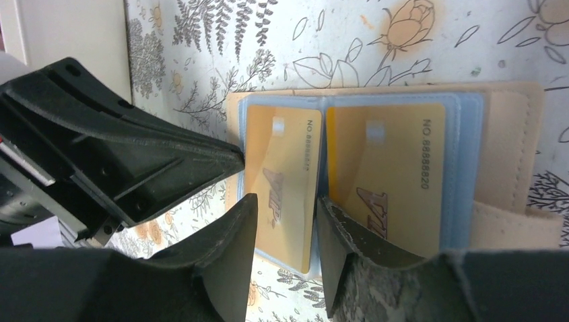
Operator: For this image, determine the depth of the tan cover at pixel (511, 134). Reply in plain English.
Robot: The camera depth at the tan cover at pixel (511, 134) is 9.6 cm.
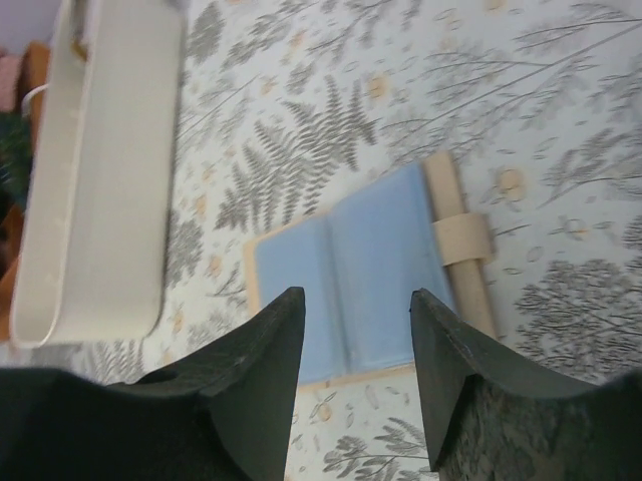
Operator: For this image, determine the depth of the card holder at pixel (361, 265). Reply in plain English.
Robot: The camera depth at the card holder at pixel (361, 265) is 23.1 cm.
